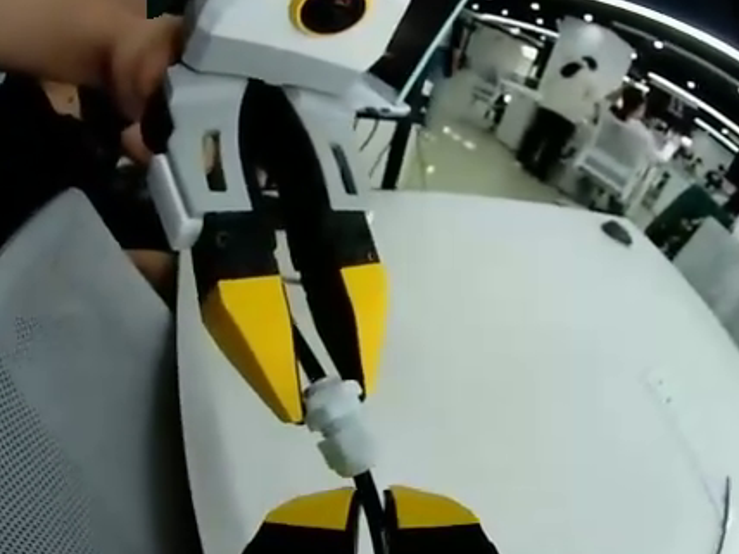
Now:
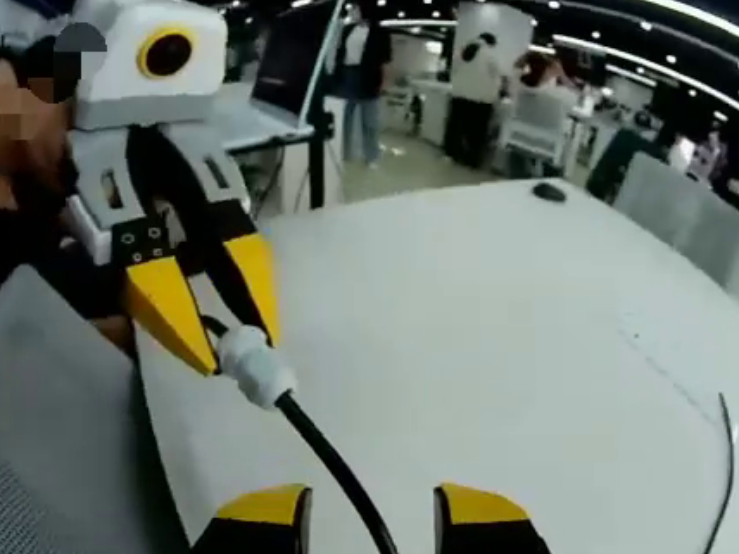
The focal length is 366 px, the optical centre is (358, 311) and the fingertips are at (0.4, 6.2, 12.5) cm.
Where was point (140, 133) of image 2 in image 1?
[261, 91]
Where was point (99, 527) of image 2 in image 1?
[106, 485]
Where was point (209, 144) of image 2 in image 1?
[341, 128]
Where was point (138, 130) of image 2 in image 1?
[260, 86]
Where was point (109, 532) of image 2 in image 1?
[114, 496]
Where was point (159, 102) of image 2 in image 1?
[298, 62]
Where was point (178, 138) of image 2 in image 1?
[306, 111]
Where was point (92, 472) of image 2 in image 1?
[106, 428]
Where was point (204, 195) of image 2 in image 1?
[327, 199]
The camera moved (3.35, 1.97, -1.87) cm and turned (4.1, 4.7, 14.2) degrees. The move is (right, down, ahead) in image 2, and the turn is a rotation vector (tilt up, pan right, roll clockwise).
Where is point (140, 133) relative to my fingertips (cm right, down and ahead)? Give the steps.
Same point in image 1: (261, 91)
Lens distortion: too large to triangulate
Depth by eye ≈ 14.9 cm
Right of the camera ≈ -11.3 cm
Down from the camera ≈ -9.3 cm
Offset = (right, down, depth) - fingertips = (-11.3, -9.3, 14.9) - (0.4, 6.2, 12.5) = (-11.7, -15.5, 2.4) cm
Between the fingers? no
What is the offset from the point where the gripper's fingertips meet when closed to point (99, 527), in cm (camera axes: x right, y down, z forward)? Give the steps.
Same point in image 1: (106, 485)
Lens distortion: significant, but it mostly cancels in the depth
Without the rotation = (106, 485) rotated by (-4.1, -4.7, -14.2) degrees = (107, 597)
Shift in y = 597 - 527 = 70 px
Pixels from centre = 597 - 311 = 286 px
Depth = (focal length * move down - pixels from centre * move ahead) / shift = (366 * 1.97 - 286 * (-1.87)) / 70 = (721.02 - (-534.82)) / 70 = 1255.84 / 70 = 17.9 cm
Right of the camera ≈ -18.7 cm
Down from the camera ≈ 15.5 cm
Offset = (right, down, depth) - fingertips = (-18.7, 15.5, 17.9) - (0.4, 6.2, 12.5) = (-19.1, 9.3, 5.4) cm
Between the fingers? no
